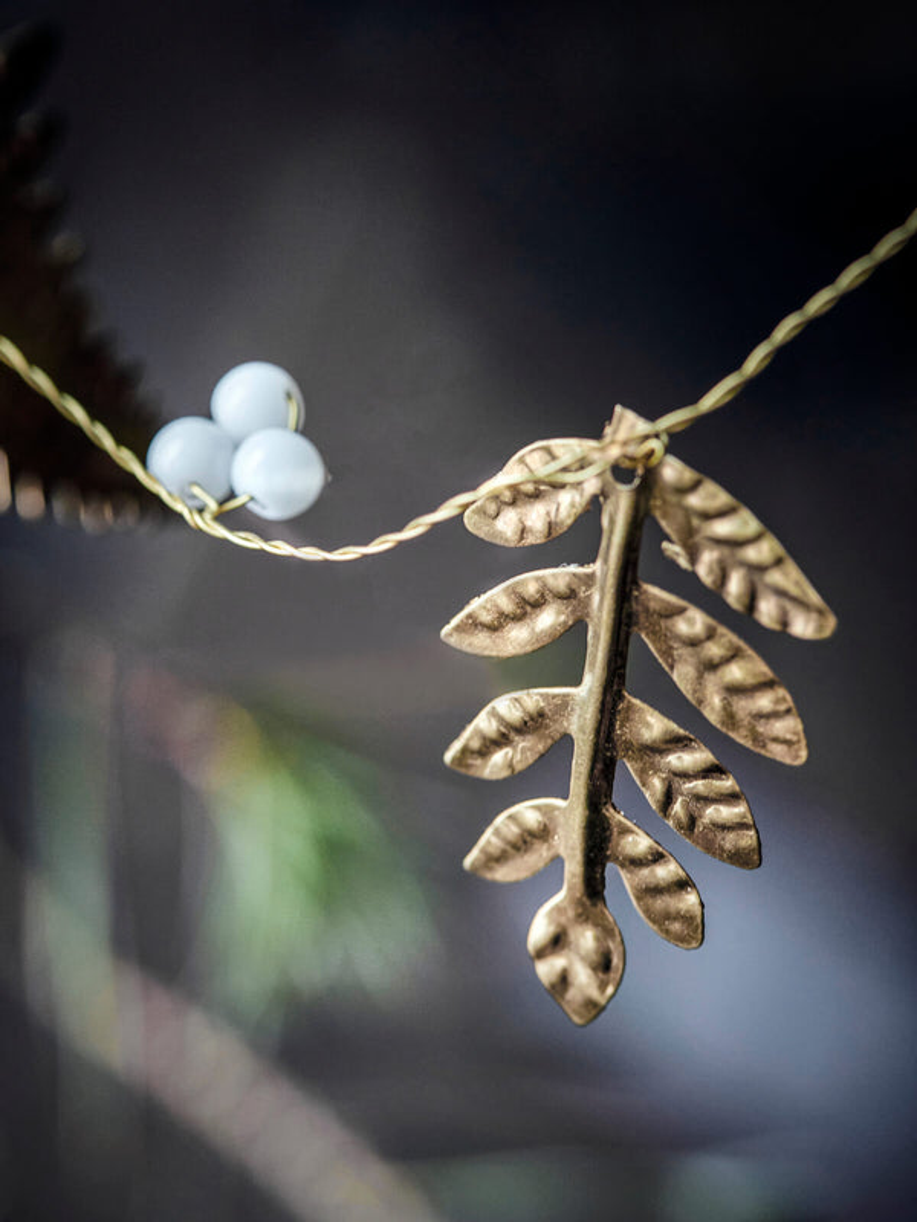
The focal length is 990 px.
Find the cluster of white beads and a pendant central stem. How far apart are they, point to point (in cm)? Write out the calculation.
Cluster of white beads: at (243, 446), depth ≈ 10.1 cm
Pendant central stem: at (602, 688), depth ≈ 7.8 cm
Offset across the image ≈ 4.0 cm
Depth offset = 10.1 - 7.8 = 2.3 cm
Total distance = √(offset across the image² + depth offset²) = √(4.0² + 2.3²) = 4.6 cm
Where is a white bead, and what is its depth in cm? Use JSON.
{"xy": [277, 474], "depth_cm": 9.9}
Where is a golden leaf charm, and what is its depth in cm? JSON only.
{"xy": [621, 715], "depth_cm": 7.9}
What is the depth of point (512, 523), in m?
0.077
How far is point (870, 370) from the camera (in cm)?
13.4
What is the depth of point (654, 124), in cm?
13.6
